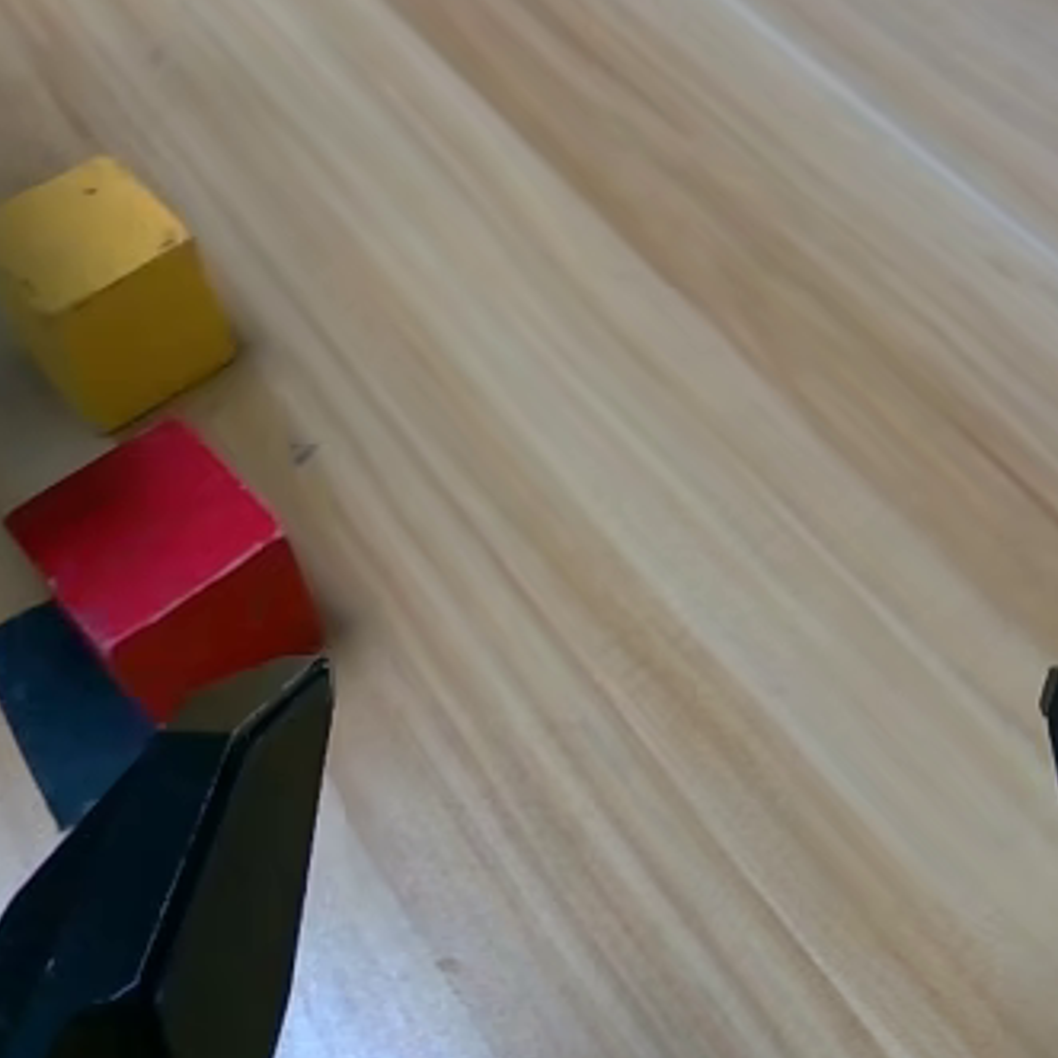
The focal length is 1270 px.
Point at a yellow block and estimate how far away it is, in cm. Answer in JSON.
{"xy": [94, 263], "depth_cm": 27.9}
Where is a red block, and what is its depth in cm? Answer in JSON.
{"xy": [164, 557], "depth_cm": 23.0}
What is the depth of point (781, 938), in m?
0.232
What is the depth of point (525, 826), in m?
0.246
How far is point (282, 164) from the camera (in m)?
0.356
